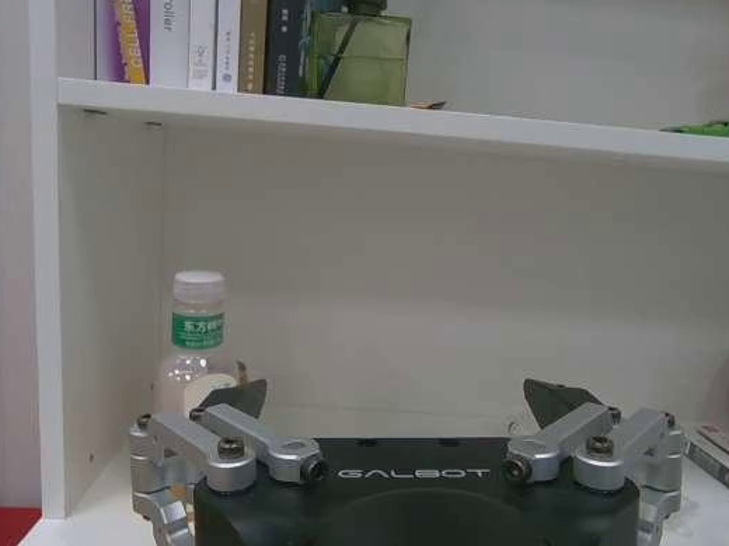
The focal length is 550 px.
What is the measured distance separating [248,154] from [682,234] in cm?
52.7

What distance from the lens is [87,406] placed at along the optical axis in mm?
476

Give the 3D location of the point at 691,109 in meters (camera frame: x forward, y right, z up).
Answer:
(0.640, 0.385, 0.192)

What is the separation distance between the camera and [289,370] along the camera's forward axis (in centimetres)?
68.3

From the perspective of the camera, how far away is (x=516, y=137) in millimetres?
410

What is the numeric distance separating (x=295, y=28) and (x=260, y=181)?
229mm

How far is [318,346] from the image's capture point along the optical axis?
67.8 centimetres

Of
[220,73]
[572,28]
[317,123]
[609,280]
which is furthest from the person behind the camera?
[609,280]

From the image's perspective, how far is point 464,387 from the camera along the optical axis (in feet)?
2.279

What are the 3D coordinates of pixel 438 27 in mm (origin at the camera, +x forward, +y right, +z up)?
(612, 82, 276)

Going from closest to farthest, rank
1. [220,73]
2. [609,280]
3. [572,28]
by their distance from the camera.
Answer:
[220,73]
[572,28]
[609,280]

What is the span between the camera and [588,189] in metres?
0.651

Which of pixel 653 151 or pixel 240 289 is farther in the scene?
pixel 240 289

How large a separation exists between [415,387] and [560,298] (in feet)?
0.684

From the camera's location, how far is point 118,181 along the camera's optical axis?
1.666 feet

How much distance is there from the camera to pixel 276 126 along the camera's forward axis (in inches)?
17.76

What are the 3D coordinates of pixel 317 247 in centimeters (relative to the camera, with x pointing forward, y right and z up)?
(65.4, -5.5, 3.1)

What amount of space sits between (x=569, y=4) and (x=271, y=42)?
0.374 meters

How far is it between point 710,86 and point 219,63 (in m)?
0.559

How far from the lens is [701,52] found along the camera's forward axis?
627mm

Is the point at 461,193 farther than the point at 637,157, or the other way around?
the point at 461,193

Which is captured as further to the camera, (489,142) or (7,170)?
(7,170)

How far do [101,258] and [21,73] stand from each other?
0.285 metres
